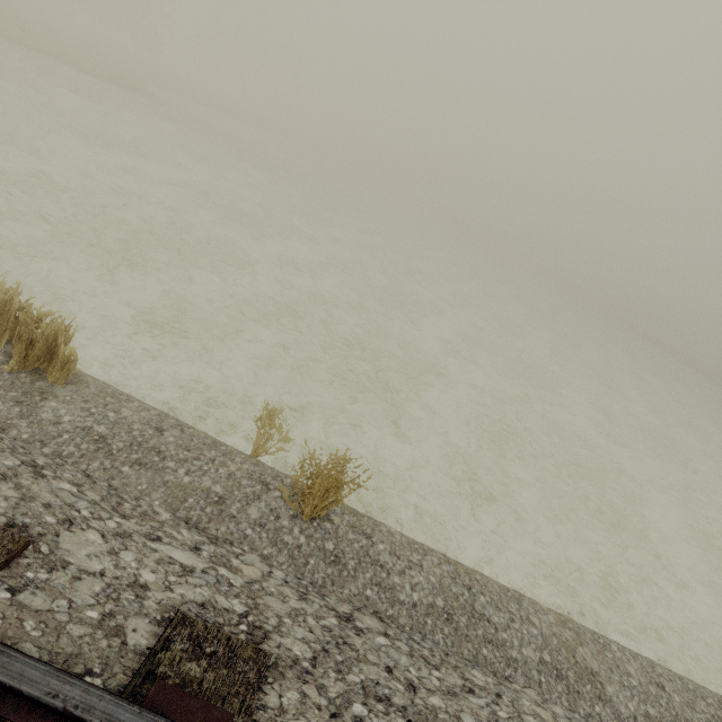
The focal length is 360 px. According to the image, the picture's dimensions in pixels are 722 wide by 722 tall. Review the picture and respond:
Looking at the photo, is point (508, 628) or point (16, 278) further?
point (16, 278)

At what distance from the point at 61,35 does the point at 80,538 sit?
34.7 m

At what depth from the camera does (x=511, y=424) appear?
30.1 ft

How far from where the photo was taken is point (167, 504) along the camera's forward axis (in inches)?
100

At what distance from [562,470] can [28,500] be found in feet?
30.4

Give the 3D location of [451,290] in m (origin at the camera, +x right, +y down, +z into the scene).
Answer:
(4.76, -3.70, 18.92)

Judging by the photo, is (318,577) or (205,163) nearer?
(318,577)

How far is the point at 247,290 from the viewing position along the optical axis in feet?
27.8

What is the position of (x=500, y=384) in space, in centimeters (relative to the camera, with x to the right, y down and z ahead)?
(433, 72, 1123)

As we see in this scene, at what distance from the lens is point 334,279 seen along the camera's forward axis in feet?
39.8

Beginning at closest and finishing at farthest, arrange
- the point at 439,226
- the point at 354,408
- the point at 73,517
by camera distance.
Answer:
the point at 73,517
the point at 354,408
the point at 439,226

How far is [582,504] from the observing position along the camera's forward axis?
754cm

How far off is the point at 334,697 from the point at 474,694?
101 cm

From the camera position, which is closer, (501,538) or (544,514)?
(501,538)

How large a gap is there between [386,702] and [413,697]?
19 centimetres

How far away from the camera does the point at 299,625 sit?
7.18ft

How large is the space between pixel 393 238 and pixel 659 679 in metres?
22.2

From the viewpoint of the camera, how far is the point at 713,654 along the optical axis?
5648 millimetres

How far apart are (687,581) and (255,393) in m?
8.94

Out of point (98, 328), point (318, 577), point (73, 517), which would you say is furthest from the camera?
point (98, 328)

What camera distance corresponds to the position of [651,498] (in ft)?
31.0

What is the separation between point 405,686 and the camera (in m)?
2.17
